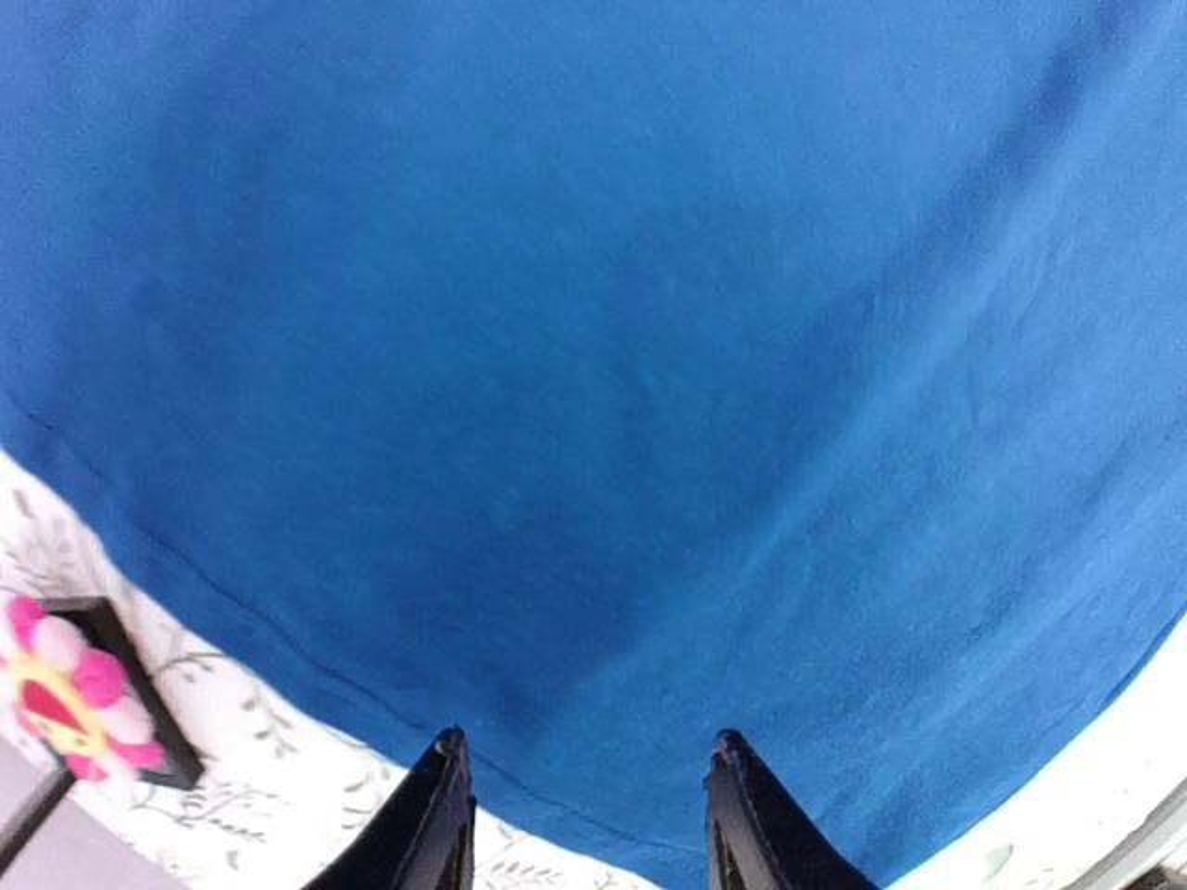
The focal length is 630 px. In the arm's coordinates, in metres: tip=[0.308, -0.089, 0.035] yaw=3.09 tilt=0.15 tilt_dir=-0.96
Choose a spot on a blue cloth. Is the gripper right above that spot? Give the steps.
Blue cloth: at (596, 384)
Going straight down, the gripper lands at: (607, 638)
Error right in the picture ≈ -0.003 m
Error up in the picture ≈ 0.053 m
Picture right, in the arm's axes = (cos(yaw), sin(yaw)) = (cos(3.09), sin(3.09)) = (-0.999, 0.052)
Picture up, in the arm's axes = (-sin(yaw), cos(yaw)) = (-0.052, -0.999)
Move = error right * picture right + error up * picture up = -0.003 * (-0.999, 0.052) + 0.053 * (-0.052, -0.999) = (0.000, -0.053) m
Goal = tip + move = (0.308, -0.089) + (0.000, -0.053) = (0.308, -0.142) m
Length of the move = sqrt(0.000^2 + (-0.053)^2) = 0.053 m
Lined up (within 0.02 m)? 0.053 >= 0.02, so no
